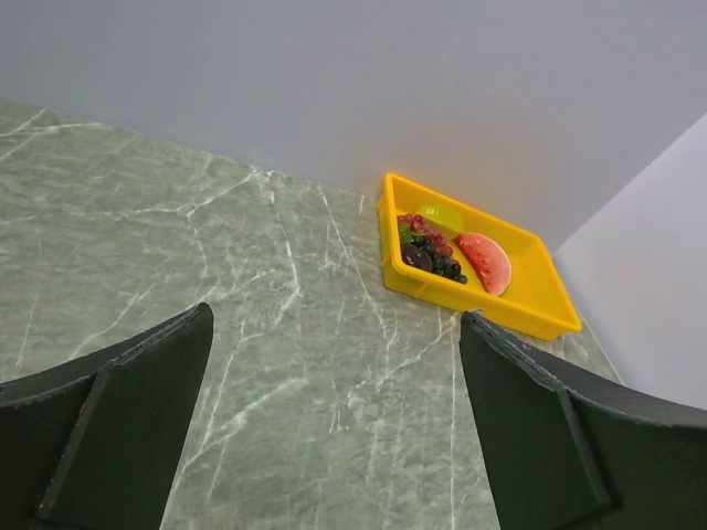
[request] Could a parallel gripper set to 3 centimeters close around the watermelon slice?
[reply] no
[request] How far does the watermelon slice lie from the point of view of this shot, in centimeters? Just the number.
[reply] 80.7
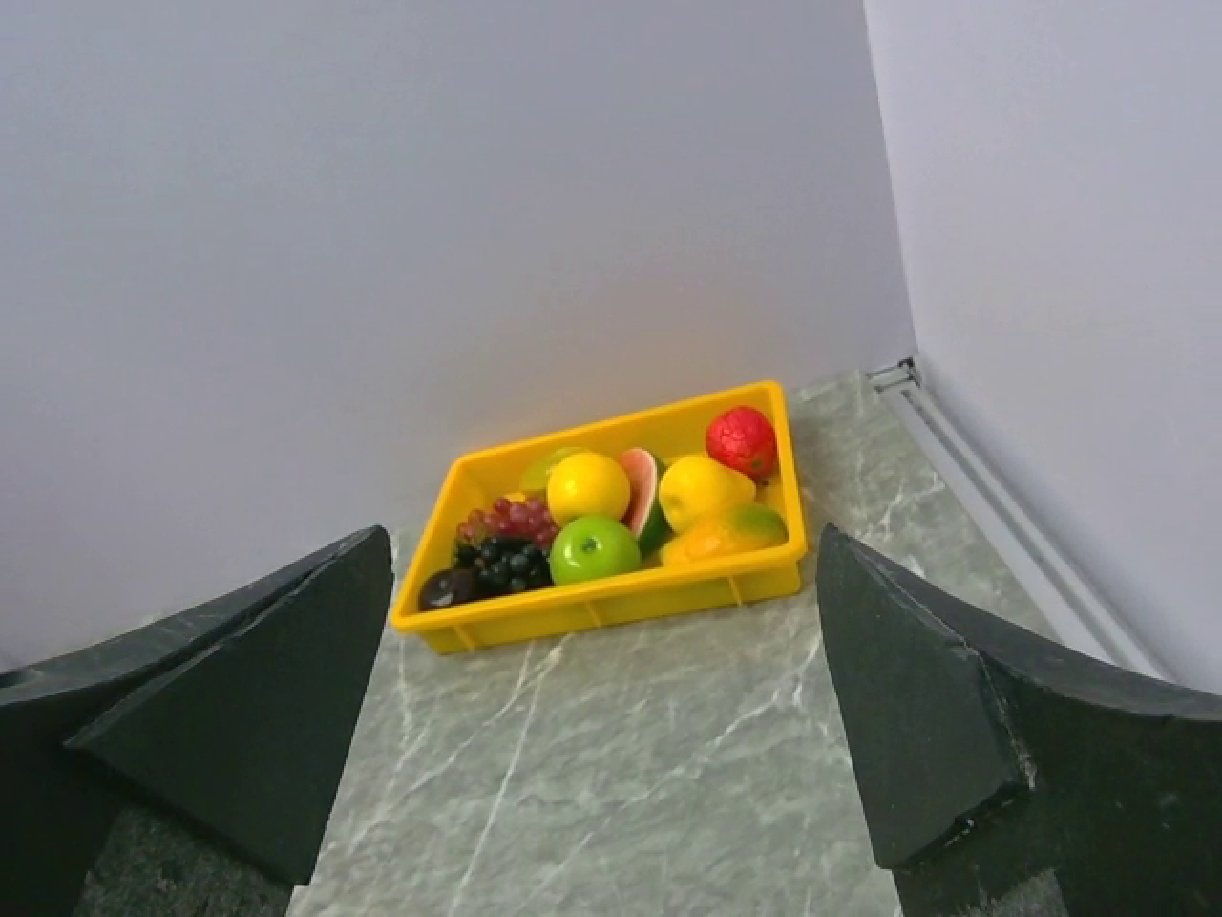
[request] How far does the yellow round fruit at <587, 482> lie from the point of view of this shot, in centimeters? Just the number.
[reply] 69.7
